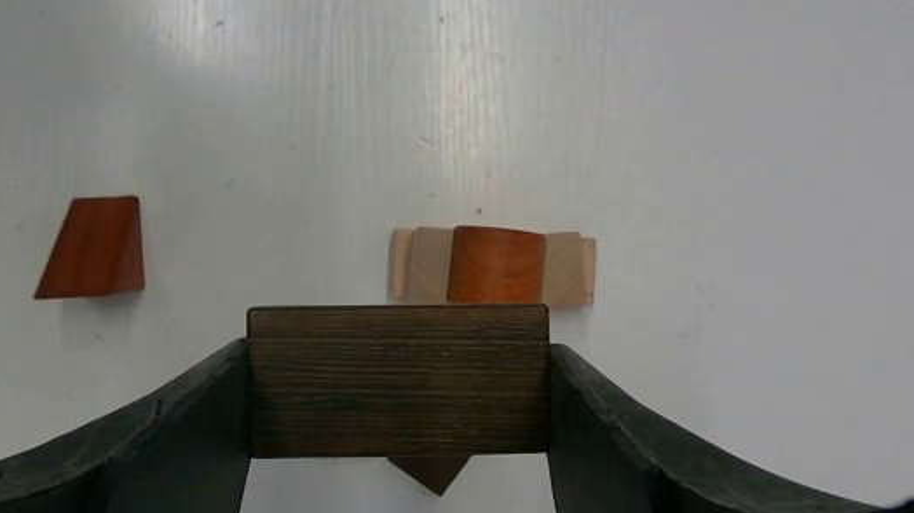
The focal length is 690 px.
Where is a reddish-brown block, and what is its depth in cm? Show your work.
Pixel: (497, 267)
Edge pixels: (450, 265), (543, 265)
Span in the image = 543 − 450 = 93 px
True span ≈ 3.5 cm
Depth = focal length × true span ÷ span in the image = 690 × 3.5 ÷ 93 = 26.0 cm
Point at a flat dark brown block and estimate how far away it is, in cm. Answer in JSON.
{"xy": [398, 363], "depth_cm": 13.4}
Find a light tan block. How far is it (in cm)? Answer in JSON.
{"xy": [574, 269], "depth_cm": 27.2}
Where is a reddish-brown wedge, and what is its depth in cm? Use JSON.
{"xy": [93, 246], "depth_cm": 28.0}
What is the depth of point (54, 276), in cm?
26.8
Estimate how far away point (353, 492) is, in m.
0.314
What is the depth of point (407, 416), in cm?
13.4
